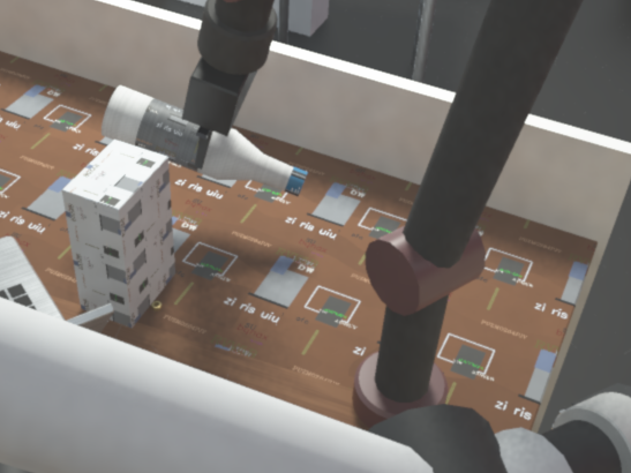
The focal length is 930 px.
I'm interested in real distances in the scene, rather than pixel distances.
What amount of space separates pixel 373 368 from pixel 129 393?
0.525 meters

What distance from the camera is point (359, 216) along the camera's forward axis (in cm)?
113.4

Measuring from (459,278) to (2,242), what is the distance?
545mm

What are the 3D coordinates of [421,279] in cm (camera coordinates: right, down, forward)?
(8.5, 3.5, 74.9)

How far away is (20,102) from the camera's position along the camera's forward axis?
1.273m

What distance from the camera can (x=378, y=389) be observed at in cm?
88.8

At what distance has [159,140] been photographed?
102.1 centimetres

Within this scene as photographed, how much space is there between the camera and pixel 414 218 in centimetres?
73.8

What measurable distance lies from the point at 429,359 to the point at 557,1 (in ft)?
1.264

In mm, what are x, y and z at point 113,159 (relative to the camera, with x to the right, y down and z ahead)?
(-201, -76, 921)

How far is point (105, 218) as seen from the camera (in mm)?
882

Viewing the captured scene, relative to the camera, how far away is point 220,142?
102.3cm

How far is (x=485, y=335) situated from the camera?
1000 mm

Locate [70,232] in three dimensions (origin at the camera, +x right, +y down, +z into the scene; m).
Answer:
(-0.243, -0.004, 0.917)

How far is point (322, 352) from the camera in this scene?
968 mm
